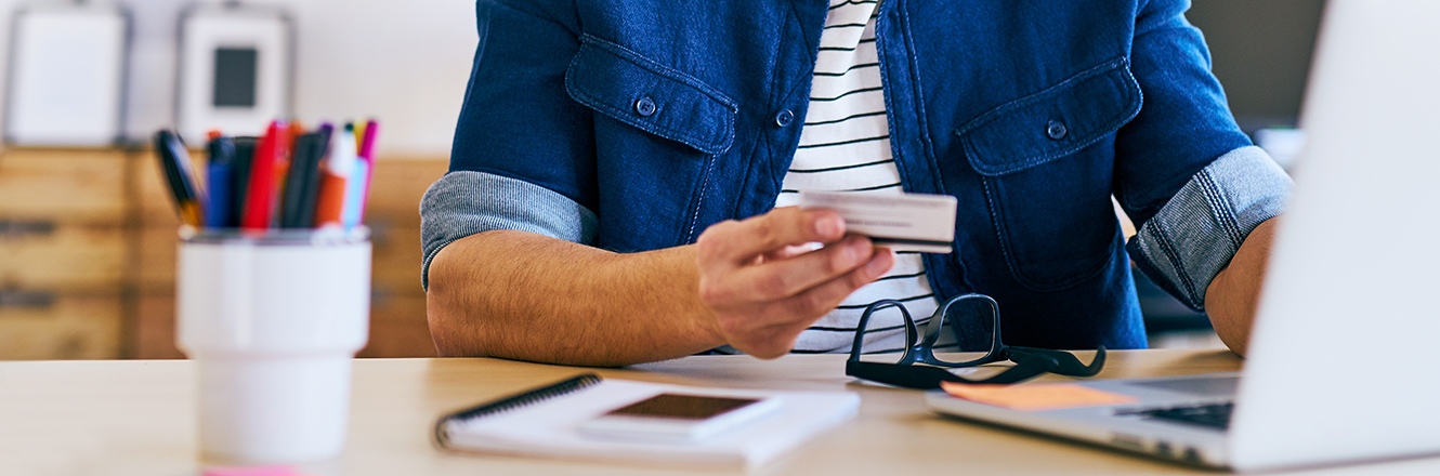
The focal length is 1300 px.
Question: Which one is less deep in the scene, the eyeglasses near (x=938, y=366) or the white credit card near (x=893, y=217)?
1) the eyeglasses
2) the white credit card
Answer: 2

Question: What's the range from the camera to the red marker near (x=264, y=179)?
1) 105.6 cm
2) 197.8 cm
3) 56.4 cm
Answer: 3

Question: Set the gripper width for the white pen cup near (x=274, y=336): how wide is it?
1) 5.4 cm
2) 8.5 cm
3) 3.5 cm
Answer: 2

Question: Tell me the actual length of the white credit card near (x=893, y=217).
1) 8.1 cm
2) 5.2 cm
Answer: 1

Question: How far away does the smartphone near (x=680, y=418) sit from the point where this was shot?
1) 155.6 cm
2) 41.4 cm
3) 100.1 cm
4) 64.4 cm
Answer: 4

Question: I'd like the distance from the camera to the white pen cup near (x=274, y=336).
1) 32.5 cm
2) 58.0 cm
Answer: 2

